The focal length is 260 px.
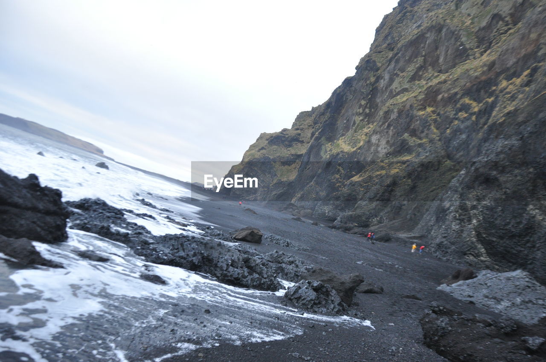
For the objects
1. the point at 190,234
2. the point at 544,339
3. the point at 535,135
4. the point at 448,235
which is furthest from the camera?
the point at 448,235

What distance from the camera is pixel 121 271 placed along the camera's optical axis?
6066mm

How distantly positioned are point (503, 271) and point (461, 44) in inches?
1296

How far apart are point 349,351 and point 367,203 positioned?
33.6 metres

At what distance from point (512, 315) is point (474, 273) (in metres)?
4.29

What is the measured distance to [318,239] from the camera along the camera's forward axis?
21.4m

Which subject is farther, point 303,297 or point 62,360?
point 303,297

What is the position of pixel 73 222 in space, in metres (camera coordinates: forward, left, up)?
(8.37, 6.45, -1.33)

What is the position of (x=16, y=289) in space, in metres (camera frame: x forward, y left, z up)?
(3.99, 3.95, -1.68)

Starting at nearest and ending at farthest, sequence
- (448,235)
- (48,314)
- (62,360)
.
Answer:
(62,360), (48,314), (448,235)

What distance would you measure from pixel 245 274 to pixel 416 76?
45288 millimetres

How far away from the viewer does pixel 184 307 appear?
519 cm

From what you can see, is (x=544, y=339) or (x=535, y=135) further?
(x=535, y=135)

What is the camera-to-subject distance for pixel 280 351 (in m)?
4.34

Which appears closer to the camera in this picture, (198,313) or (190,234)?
(198,313)

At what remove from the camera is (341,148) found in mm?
53031

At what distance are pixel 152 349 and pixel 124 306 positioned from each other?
4.53ft

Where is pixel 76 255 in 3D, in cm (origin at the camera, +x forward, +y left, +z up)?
(604, 459, -175)

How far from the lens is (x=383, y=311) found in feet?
25.5

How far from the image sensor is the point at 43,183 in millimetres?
14711

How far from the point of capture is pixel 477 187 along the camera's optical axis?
18859 millimetres

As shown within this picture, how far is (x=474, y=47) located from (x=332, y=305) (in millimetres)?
40795

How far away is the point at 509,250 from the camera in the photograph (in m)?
14.7
